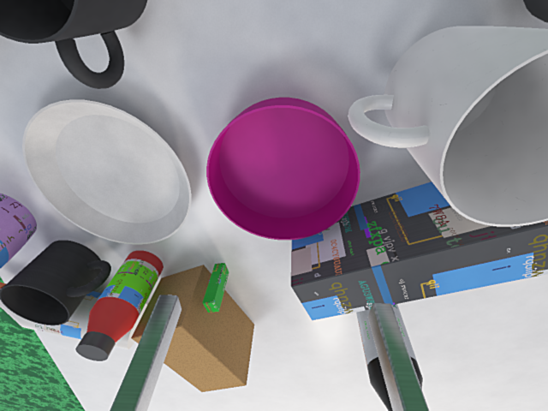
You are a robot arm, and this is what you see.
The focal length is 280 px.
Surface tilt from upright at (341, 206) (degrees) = 5
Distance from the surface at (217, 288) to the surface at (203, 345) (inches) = 2.4
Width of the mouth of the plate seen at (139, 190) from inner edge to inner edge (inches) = 6.0
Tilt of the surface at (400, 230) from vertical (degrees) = 0
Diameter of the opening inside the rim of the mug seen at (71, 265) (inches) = 2.7
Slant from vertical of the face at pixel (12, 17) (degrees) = 1
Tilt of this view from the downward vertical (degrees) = 35
